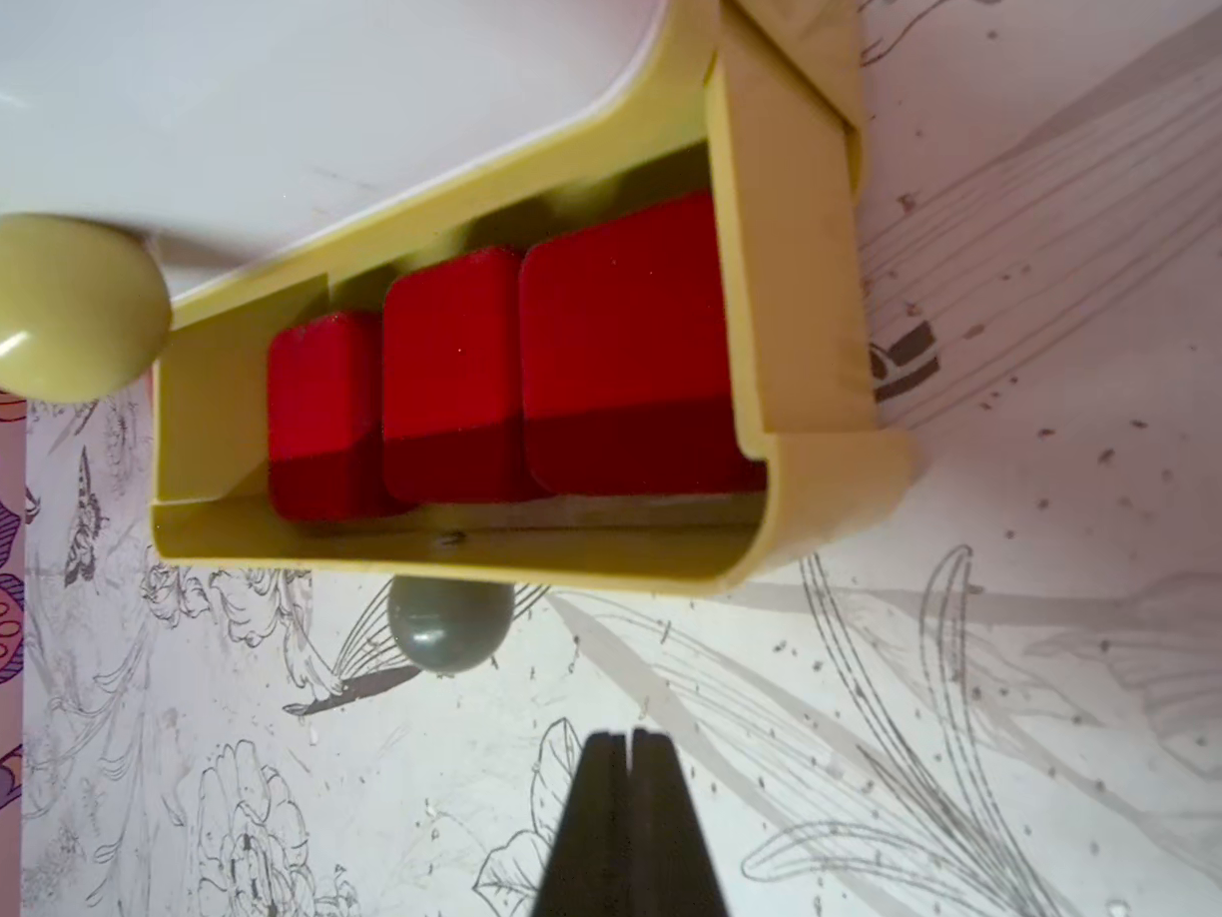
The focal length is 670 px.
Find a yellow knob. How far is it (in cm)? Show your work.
Position in the image: (54, 301)
Edge pixels: (38, 399), (71, 219)
Size in the image = √((71 − 38)² + (399 − 219)²) = 183 px
Real size ≈ 2.7 cm
Distance = focal length × real size / size in the image = 670 × 2.7 / 183 = 9.9 cm
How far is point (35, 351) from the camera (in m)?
0.103
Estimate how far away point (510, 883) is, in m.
0.193
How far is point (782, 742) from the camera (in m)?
0.146
